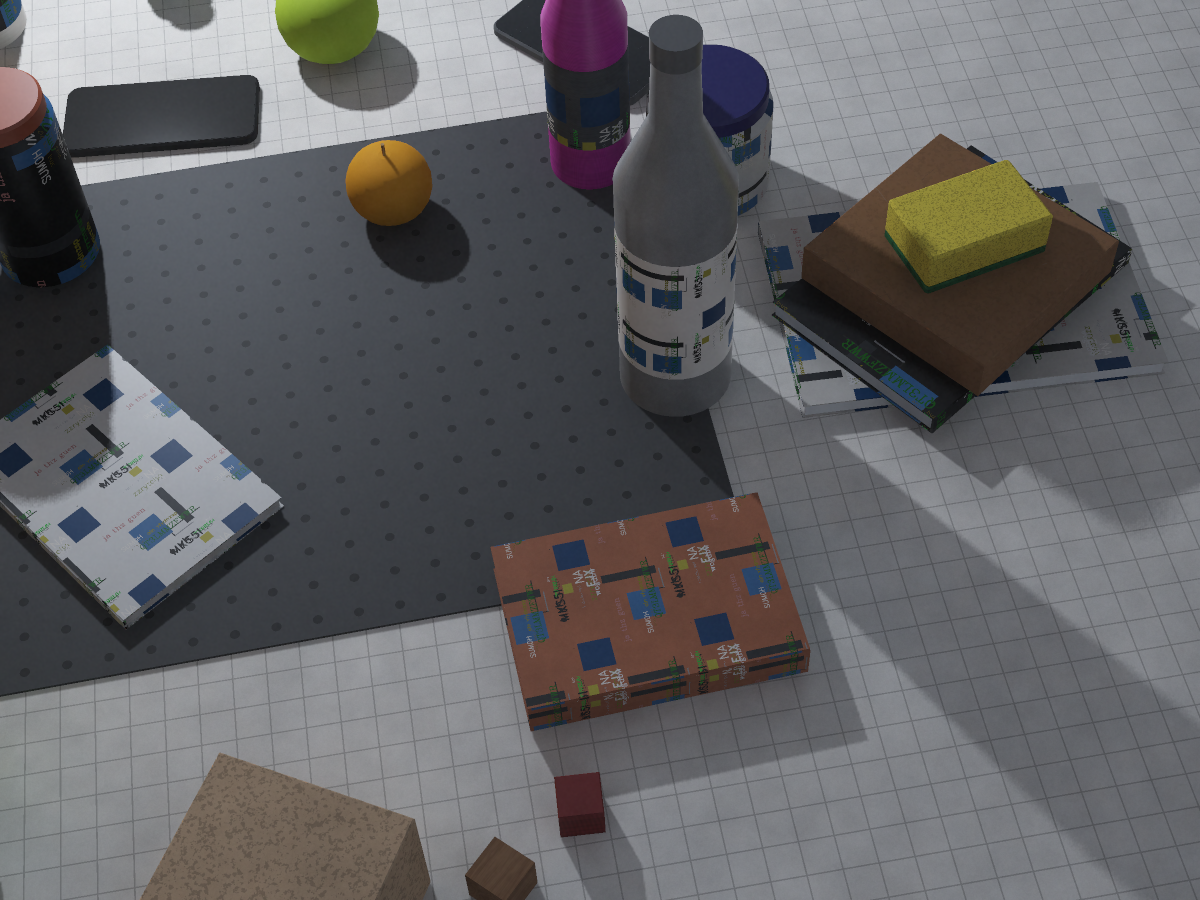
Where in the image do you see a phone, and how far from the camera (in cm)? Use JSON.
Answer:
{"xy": [162, 115], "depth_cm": 144.2}

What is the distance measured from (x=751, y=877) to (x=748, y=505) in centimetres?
23.8

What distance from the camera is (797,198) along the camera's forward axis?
1381 millimetres

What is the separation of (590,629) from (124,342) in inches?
16.33

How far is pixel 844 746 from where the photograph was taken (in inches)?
44.04

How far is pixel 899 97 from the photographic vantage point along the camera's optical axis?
1440 millimetres

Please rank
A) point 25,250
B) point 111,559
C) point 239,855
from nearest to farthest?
point 239,855
point 111,559
point 25,250

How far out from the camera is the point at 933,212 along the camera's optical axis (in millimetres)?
1240

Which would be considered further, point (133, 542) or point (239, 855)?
point (133, 542)

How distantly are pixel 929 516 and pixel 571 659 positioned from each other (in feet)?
0.846

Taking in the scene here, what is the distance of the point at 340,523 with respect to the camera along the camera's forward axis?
122.2 cm

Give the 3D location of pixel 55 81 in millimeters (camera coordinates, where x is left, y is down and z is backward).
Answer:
(427, -289, -1480)

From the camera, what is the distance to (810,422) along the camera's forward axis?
126.0 centimetres

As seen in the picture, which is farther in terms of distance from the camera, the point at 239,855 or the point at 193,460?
the point at 193,460

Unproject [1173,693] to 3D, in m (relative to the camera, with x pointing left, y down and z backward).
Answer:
(-0.344, 0.146, -1.132)

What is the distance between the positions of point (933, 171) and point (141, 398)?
1.852 feet

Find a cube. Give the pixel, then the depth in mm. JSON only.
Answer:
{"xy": [580, 804], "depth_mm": 1073}

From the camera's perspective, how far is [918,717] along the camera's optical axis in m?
1.128

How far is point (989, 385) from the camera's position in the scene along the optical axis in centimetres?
126.3
